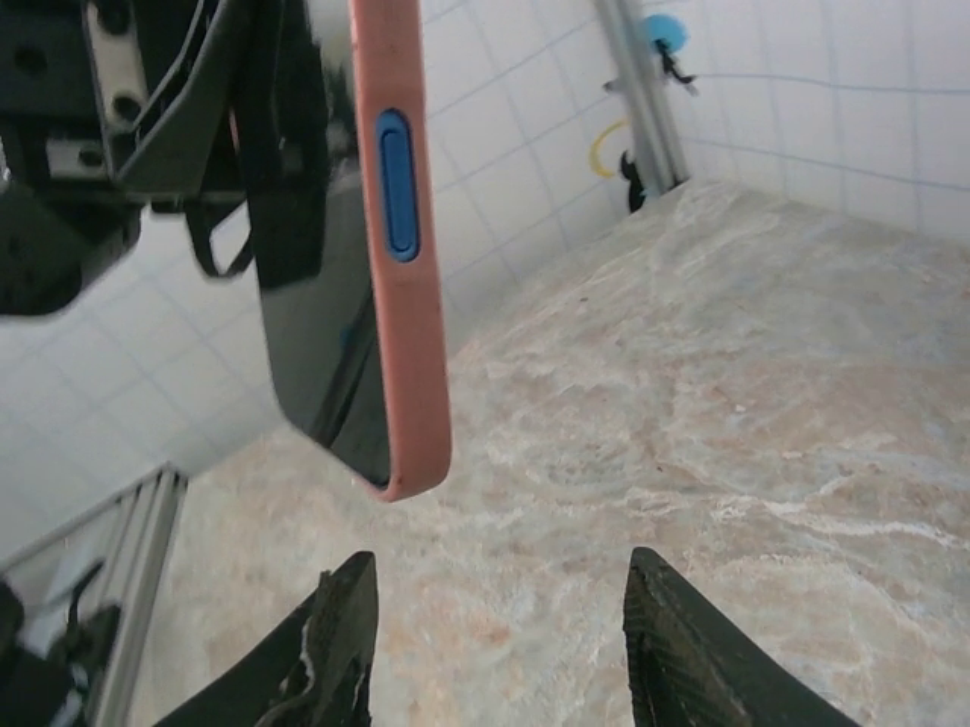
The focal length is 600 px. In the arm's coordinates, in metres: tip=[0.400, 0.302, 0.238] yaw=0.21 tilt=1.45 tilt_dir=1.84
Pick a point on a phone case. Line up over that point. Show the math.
Phone case: at (417, 349)
Spot straight below the gripper: below the image
Gap right in the image ~ 0.002 m
Gap up in the image ~ 0.019 m
Image right, in the arm's axes = (cos(yaw), sin(yaw)) = (cos(0.21), sin(0.21)) = (0.978, 0.208)
Image up, in the arm's axes = (-sin(yaw), cos(yaw)) = (-0.208, 0.978)
Move = gap right * image right + gap up * image up = 0.002 * (0.978, 0.208) + 0.019 * (-0.208, 0.978) = (-0.002, 0.019) m
New position = tip + move = (0.400, 0.302) + (-0.002, 0.019) = (0.398, 0.321) m
Length of the move = sqrt((-0.002)**2 + 0.019**2) = 0.019 m
Lined up before the move (within 0.02 m)? 0.019 < 0.02, so yes
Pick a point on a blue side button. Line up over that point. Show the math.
Blue side button: at (399, 185)
Spot straight below the gripper: below the image
Gap right in the image ~ 0.010 m
Gap up in the image ~ 0.027 m
Image right, in the arm's axes = (cos(yaw), sin(yaw)) = (cos(0.21), sin(0.21)) = (0.978, 0.208)
Image up, in the arm's axes = (-sin(yaw), cos(yaw)) = (-0.208, 0.978)
Move = gap right * image right + gap up * image up = 0.010 * (0.978, 0.208) + 0.027 * (-0.208, 0.978) = (0.004, 0.028) m
New position = tip + move = (0.400, 0.302) + (0.004, 0.028) = (0.404, 0.330) m
Length of the move = sqrt(0.004**2 + 0.028**2) = 0.028 m
Lined up before the move (within 0.02 m)? 0.028 >= 0.02, so no
